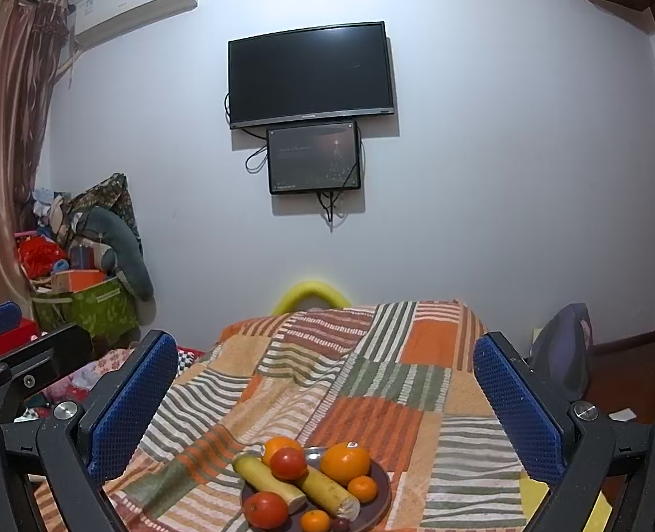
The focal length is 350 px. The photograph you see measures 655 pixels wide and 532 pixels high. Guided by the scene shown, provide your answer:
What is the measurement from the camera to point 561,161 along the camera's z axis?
4.393 ft

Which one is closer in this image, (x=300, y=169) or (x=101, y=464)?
(x=101, y=464)

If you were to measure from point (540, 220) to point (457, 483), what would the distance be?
1.40 meters

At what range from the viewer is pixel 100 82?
5.019 feet

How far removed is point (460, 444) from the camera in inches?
18.09

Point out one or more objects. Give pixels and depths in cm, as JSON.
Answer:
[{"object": "air conditioner", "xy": [137, 1], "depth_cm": 128.1}, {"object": "plate", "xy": [374, 516], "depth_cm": 33.6}, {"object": "soft quilt", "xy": [391, 373], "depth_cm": 67.7}]

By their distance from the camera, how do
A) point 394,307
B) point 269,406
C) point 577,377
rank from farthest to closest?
point 577,377, point 394,307, point 269,406

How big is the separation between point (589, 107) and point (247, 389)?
1853mm

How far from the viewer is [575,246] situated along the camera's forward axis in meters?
1.41

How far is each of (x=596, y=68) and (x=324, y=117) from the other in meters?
1.45

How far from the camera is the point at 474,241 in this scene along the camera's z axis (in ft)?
4.84

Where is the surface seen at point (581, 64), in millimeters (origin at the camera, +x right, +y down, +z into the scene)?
(1280, -967, 1207)

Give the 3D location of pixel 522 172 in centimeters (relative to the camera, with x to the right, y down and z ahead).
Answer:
(88.0, -40.6, 138.0)

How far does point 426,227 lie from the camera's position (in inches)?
58.71

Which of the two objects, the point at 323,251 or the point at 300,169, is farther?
the point at 323,251

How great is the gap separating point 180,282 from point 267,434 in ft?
4.43

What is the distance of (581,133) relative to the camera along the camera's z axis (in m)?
1.29

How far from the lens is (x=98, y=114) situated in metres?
1.57
